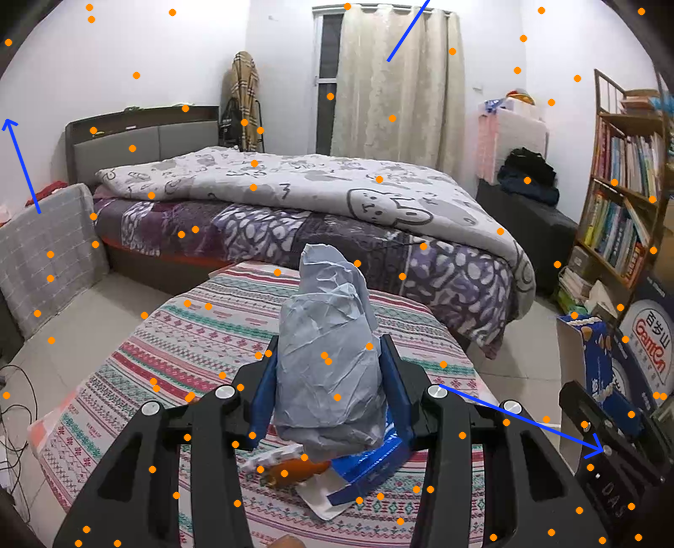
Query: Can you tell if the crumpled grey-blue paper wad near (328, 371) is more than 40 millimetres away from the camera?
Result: yes
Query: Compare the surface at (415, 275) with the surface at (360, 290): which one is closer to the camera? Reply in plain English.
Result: The surface at (415, 275) and the surface at (360, 290) differ in depth, and the closer of them is the surface at (360, 290).
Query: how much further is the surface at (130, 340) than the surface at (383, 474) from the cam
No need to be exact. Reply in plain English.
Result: The camera's distance to the surface at (130, 340) is greater than its distance to the surface at (383, 474) by 136 millimetres.
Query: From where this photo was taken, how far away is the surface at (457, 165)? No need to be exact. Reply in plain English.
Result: The distance from the camera to the surface at (457, 165) is 2021 millimetres.
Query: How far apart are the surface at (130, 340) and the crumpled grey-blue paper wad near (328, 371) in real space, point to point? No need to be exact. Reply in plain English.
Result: The estimated distance from the crumpled grey-blue paper wad near (328, 371) to the surface at (130, 340) is 443 millimetres.
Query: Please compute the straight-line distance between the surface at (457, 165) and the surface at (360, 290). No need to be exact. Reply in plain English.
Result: Between the surface at (457, 165) and the surface at (360, 290), the distance is 2462 millimetres.
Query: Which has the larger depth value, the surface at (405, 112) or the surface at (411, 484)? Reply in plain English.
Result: Measured from the camera, the farther of the surface at (405, 112) and the surface at (411, 484) is the surface at (405, 112).
